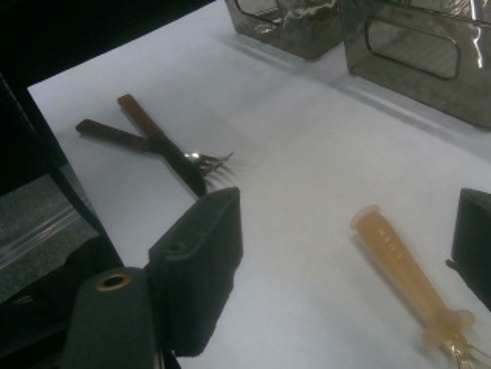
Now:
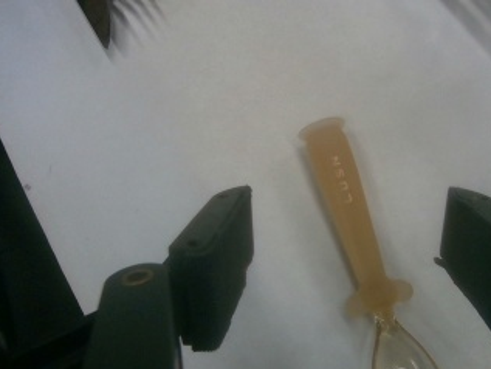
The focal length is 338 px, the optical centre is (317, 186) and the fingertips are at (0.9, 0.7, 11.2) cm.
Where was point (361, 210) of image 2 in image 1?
[411, 261]
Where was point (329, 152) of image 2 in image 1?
[375, 228]
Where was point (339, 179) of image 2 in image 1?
[388, 243]
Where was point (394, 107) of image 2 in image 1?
[412, 195]
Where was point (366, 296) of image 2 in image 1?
[436, 328]
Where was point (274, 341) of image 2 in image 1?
out of view
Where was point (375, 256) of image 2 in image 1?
[433, 294]
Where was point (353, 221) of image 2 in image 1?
[407, 271]
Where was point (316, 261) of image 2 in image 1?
[386, 314]
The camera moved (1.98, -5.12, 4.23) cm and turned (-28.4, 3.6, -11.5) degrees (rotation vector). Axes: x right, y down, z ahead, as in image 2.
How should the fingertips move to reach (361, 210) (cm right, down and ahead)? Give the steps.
In image 1: (411, 261)
Lens distortion: small
With the camera's turn undone = (411, 261) rotated by (28.4, -3.6, 11.5) degrees = (389, 106)
Disparity in y = 106 - 210 = -104 px
Pixels from centre = 106 - 186 = -80 px
Depth = (focal length · move down - pixels from centre · move ahead) / disparity = (338 · (-5.12) - (-80) · 4.23) / (-104) = (-1730.56 - (-338.4)) / (-104) = -1392.16 / (-104) = 13.4 cm
Right of the camera = (x - centre x) · depth / focal length = (361 - 317) · 13.4 / 338 = 1.7 cm
Down from the camera = (y - centre y) · depth / focal length = (210 - 186) · 13.4 / 338 = 1.0 cm
Offset = (right, down, depth) - fingertips = (1.7, 1.0, 13.4) - (0.9, 0.7, 11.2) = (0.8, 0.3, 2.2) cm
Is that point where the fingertips would close? no
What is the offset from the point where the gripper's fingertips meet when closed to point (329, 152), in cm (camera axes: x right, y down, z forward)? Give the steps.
In image 1: (375, 228)
Lens distortion: small
With the camera's turn undone = (375, 228) rotated by (28.4, -3.6, 11.5) degrees = (363, 65)
Disparity in y = 65 - 152 = -87 px
Pixels from centre = 65 - 186 = -121 px
Depth = (focal length · move down - pixels from centre · move ahead) / disparity = (338 · (-5.12) - (-121) · 4.23) / (-87) = (-1730.56 - (-511.83)) / (-87) = -1218.73 / (-87) = 14.0 cm
Right of the camera = (x - centre x) · depth / focal length = (329 - 317) · 14.0 / 338 = 0.5 cm
Down from the camera = (y - centre y) · depth / focal length = (152 - 186) · 14.0 / 338 = -1.4 cm
Offset = (right, down, depth) - fingertips = (0.5, -1.4, 14.0) - (0.9, 0.7, 11.2) = (-0.4, -2.1, 2.8) cm
Is that point where the fingertips would close? no
